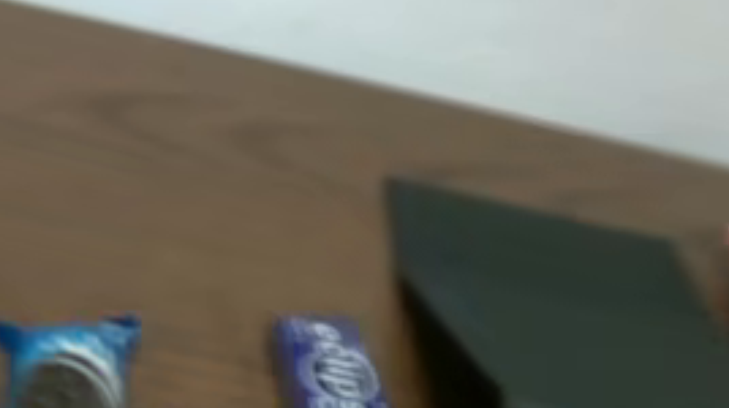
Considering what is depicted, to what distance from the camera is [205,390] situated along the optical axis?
0.367 metres

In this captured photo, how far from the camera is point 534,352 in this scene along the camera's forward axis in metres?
0.364

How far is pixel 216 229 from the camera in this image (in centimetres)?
45.1

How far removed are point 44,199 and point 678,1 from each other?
1.467ft

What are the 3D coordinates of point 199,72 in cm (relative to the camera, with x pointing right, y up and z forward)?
(-10.5, 8.3, 56.6)

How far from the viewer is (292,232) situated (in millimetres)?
468

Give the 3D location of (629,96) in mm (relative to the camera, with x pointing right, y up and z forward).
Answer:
(195, 78, 672)

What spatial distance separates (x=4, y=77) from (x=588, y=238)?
35.8cm

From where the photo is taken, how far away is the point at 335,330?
38.7cm

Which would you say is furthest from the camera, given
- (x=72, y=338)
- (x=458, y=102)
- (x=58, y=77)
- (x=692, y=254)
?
(x=458, y=102)

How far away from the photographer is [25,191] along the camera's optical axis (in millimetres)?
429

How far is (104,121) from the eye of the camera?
49.5 centimetres

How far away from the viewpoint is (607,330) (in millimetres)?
438

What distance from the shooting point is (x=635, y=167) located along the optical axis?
64.9cm

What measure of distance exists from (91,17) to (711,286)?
17.06 inches

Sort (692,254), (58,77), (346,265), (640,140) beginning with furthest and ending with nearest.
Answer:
(640,140), (692,254), (58,77), (346,265)

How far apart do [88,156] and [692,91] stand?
445 mm

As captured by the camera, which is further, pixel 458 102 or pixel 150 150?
pixel 458 102

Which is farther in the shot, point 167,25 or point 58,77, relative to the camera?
point 167,25

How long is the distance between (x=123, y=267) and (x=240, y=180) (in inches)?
4.02

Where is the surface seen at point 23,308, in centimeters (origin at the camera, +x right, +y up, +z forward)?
(-14.7, -4.5, 37.1)

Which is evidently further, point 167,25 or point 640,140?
point 640,140

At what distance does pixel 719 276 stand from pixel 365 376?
0.981 ft
